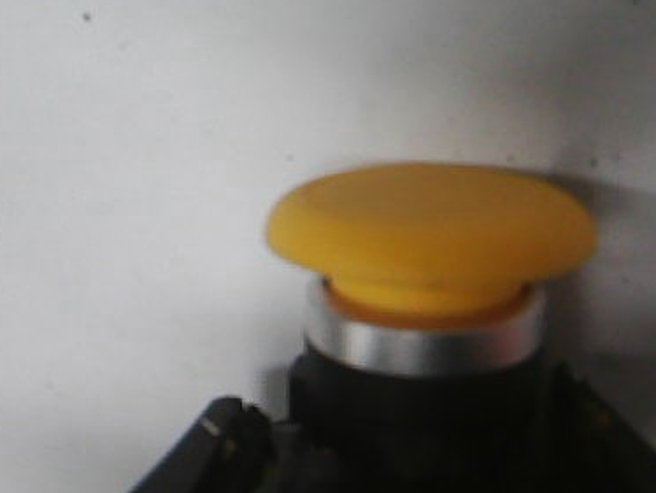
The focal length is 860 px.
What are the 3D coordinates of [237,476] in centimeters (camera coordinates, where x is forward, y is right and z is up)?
(9.4, -1.0, -2.5)

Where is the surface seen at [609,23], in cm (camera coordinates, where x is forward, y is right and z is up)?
(11.2, 3.7, 3.0)

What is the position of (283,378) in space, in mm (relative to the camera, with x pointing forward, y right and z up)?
(135, -7, -20)

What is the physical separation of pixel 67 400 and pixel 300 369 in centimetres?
5.2

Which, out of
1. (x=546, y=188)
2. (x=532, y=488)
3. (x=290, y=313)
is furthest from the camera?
(x=290, y=313)

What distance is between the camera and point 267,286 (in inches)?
5.19

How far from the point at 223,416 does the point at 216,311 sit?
32mm

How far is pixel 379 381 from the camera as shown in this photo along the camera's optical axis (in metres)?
0.10

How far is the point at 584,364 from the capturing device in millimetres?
124

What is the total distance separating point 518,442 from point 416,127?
46 millimetres

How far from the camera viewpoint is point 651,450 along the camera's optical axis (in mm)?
94

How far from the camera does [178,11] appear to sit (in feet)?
0.41

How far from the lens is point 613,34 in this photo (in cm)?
11.2

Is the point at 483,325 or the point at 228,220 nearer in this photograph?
the point at 483,325

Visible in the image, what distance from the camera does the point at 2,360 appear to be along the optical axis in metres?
0.14

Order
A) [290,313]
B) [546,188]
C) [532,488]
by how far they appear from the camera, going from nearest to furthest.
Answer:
[532,488] → [546,188] → [290,313]

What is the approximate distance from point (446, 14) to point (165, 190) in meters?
0.05

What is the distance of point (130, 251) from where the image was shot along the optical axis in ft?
0.44

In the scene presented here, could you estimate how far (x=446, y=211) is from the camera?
0.340 feet

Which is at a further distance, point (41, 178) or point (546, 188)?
point (41, 178)

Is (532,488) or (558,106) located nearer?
(532,488)

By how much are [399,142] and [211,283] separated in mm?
36
